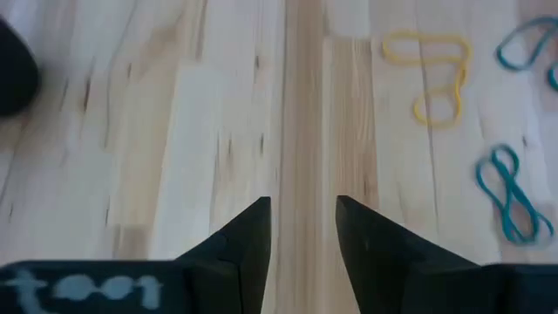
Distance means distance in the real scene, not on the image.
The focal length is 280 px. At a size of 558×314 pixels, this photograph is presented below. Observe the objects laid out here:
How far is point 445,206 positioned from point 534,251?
6.8 cm

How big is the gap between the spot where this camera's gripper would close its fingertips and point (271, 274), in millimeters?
120

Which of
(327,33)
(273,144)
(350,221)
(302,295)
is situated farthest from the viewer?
(327,33)

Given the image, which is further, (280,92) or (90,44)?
(90,44)

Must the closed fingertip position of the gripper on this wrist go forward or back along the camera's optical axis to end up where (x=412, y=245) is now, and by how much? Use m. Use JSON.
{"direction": "back", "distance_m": 0.042}

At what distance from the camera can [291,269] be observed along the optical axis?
0.209 meters

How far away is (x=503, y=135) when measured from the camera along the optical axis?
0.230 meters

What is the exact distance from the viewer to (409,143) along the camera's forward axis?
231 millimetres

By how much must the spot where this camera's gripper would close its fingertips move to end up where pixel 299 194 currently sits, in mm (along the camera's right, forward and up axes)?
(5, 114, -8)

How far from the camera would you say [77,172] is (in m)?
0.234

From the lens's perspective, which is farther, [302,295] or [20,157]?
[20,157]

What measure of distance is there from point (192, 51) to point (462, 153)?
25.1cm

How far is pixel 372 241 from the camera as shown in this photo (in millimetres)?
75

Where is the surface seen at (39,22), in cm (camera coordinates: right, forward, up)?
(-23.7, 27.6, 13.6)

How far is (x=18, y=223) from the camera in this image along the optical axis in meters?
0.224

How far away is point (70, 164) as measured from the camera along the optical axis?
236 millimetres

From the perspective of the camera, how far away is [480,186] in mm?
220

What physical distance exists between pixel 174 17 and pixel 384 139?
0.228 metres

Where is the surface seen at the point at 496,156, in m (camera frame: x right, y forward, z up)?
(0.174, 0.226, 0.003)

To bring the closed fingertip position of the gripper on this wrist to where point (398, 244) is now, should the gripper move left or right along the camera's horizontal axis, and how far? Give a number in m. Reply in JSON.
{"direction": "right", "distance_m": 0.018}

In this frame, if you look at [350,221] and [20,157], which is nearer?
[350,221]

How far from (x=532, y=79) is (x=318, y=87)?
185mm

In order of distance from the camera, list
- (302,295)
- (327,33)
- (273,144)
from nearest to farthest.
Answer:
(302,295) < (273,144) < (327,33)

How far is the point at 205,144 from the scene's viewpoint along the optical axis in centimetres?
23.7

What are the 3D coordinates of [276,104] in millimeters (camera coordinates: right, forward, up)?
(-3, 244, 48)

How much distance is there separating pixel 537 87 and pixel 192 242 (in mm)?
315

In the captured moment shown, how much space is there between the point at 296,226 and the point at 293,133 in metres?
0.076
